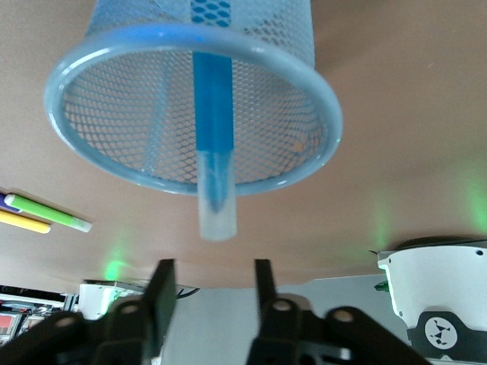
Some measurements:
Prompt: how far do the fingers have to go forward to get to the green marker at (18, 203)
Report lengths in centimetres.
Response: 29 centimetres

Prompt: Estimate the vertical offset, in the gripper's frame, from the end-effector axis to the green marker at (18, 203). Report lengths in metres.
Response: down by 0.04 metres

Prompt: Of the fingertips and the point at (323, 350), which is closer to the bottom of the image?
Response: the point at (323, 350)

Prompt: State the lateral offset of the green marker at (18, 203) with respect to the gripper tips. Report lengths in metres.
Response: left by 0.27 metres

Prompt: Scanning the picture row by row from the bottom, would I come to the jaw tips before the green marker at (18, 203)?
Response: yes

